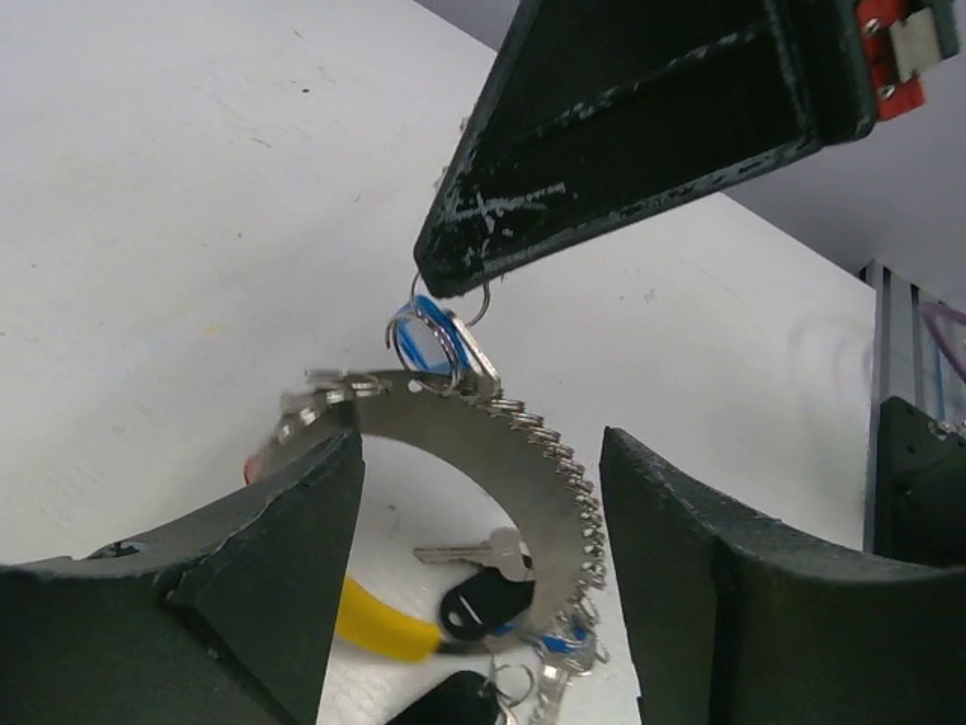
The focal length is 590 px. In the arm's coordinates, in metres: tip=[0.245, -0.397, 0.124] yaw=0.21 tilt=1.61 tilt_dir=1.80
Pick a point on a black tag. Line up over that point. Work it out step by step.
Black tag: pixel (485, 603)
Where the gripper would land: (471, 460)
Gap right in the picture ≈ 0.035 m
Gap up in the picture ≈ -0.001 m
Picture right, in the arm's axes = (cos(yaw), sin(yaw)) = (cos(0.21), sin(0.21)) = (0.978, 0.208)
Picture up, in the arm's axes = (-sin(yaw), cos(yaw)) = (-0.208, 0.978)
Move = gap right × picture right + gap up × picture up = 0.035 × (0.978, 0.208) + (-0.001) × (-0.208, 0.978) = (0.034, 0.006) m
Target = tip + move = (0.245, -0.397) + (0.034, 0.006) = (0.279, -0.391) m
Distance to move = √(0.034² + 0.006²) = 0.035 m
Lined up before moving (within 0.02 m)? 0.035 ≥ 0.02, so no
